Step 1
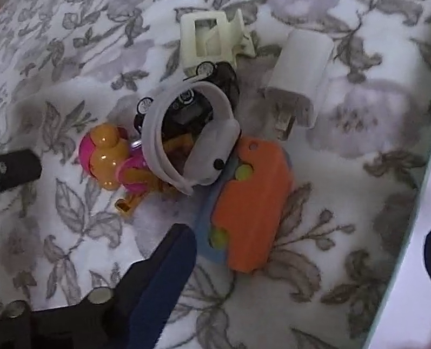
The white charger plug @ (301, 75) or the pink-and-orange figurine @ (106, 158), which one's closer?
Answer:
The white charger plug
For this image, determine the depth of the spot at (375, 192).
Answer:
~16.2 cm
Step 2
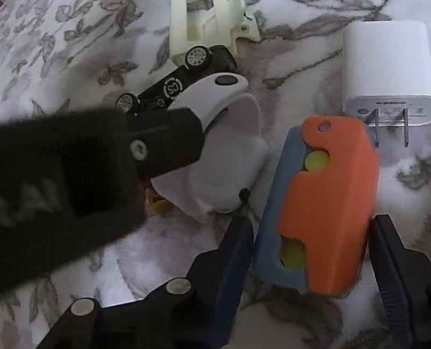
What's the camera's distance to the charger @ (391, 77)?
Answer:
~11.5 cm
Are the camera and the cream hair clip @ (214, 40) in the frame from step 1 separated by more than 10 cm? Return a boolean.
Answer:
True
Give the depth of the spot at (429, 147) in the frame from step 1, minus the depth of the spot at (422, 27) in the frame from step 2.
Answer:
4.0 cm
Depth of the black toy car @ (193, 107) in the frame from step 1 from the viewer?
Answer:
~19.9 cm
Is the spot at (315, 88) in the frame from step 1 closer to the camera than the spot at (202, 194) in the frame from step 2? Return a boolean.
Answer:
False
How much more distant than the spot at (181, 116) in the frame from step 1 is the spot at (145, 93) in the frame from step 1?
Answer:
~5.6 cm
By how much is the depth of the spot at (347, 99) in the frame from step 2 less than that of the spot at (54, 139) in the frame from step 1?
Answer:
16.1 cm
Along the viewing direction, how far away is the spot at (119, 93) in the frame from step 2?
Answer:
~22.3 cm
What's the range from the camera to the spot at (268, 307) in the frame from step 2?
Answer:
~13.2 cm
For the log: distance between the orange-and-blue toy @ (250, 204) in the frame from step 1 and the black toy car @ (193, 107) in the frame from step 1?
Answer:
~7.1 cm
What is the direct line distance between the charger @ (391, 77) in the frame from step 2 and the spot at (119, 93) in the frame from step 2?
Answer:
~17.6 cm
